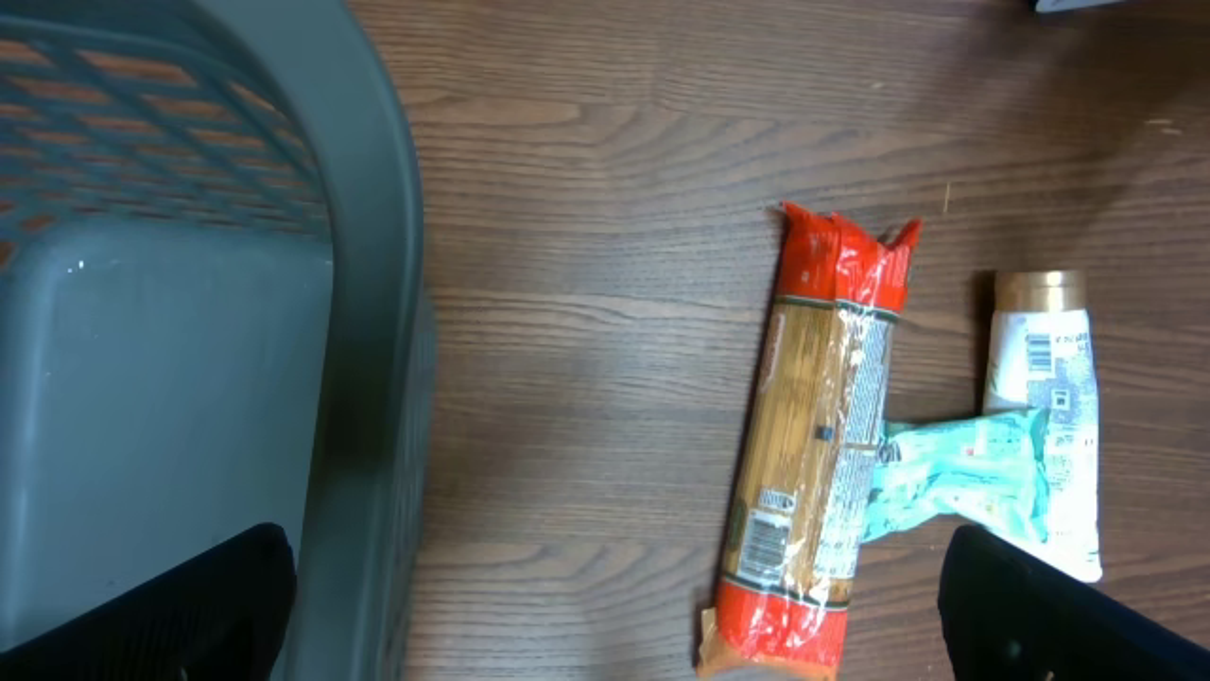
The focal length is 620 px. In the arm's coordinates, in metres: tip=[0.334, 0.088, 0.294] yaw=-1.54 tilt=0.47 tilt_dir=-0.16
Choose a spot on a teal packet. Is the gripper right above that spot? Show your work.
Teal packet: at (959, 466)
Where the gripper would land: (561, 396)
Error right in the picture ≈ 0.252 m
Error up in the picture ≈ -0.043 m
Picture right, in the arm's axes = (cos(yaw), sin(yaw)) = (cos(-1.54), sin(-1.54)) = (0.031, -1.000)
Picture up, in the arm's axes = (-sin(yaw), cos(yaw)) = (1.000, 0.031)
Move = error right * picture right + error up * picture up = 0.252 * (0.031, -1.000) + (-0.043) * (1.000, 0.031) = (-0.035, -0.253) m
New position = tip + move = (0.334, 0.088) + (-0.035, -0.253) = (0.299, -0.165) m
Length of the move = sqrt((-0.035)^2 + (-0.253)^2) = 0.255 m
Lined up (within 0.02 m)? 0.255 >= 0.02, so no
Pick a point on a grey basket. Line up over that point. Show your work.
Grey basket: at (220, 349)
Where the gripper would land: (561, 396)
Error right in the picture ≈ -0.202 m
Error up in the picture ≈ 0.030 m
Picture right, in the arm's axes = (cos(yaw), sin(yaw)) = (cos(-1.54), sin(-1.54)) = (0.031, -1.000)
Picture up, in the arm's axes = (-sin(yaw), cos(yaw)) = (1.000, 0.031)
Move = error right * picture right + error up * picture up = -0.202 * (0.031, -1.000) + 0.030 * (1.000, 0.031) = (0.024, 0.203) m
New position = tip + move = (0.334, 0.088) + (0.024, 0.203) = (0.358, 0.291) m
Length of the move = sqrt(0.024^2 + 0.203^2) = 0.204 m
Lined up before the move (within 0.02 m)? 0.204 >= 0.02, so no
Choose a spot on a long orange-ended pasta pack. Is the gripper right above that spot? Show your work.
Long orange-ended pasta pack: at (776, 623)
Where the gripper would land: (561, 396)
Error right in the picture ≈ 0.132 m
Error up in the picture ≈ -0.137 m
Picture right, in the arm's axes = (cos(yaw), sin(yaw)) = (cos(-1.54), sin(-1.54)) = (0.031, -1.000)
Picture up, in the arm's axes = (-sin(yaw), cos(yaw)) = (1.000, 0.031)
Move = error right * picture right + error up * picture up = 0.132 * (0.031, -1.000) + (-0.137) * (1.000, 0.031) = (-0.133, -0.136) m
New position = tip + move = (0.334, 0.088) + (-0.133, -0.136) = (0.201, -0.048) m
Length of the move = sqrt((-0.133)^2 + (-0.136)^2) = 0.190 m
Lined up (within 0.02 m)? 0.190 >= 0.02, so no
